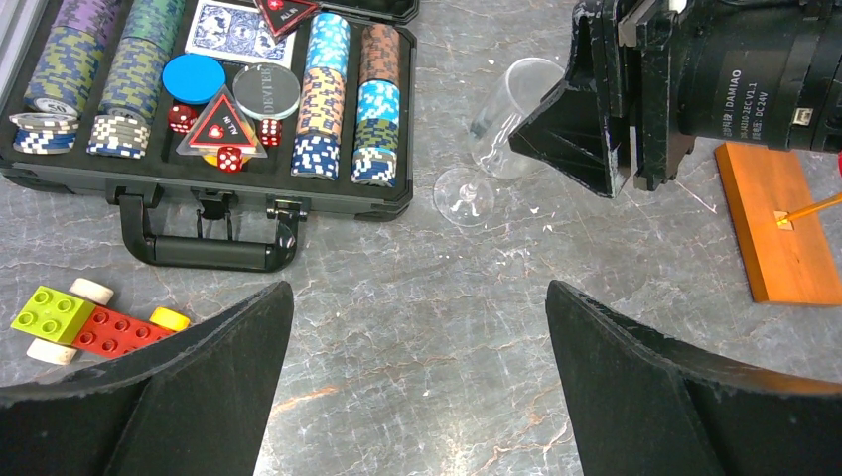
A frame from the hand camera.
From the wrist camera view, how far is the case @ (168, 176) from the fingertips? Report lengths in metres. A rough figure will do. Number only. 0.29
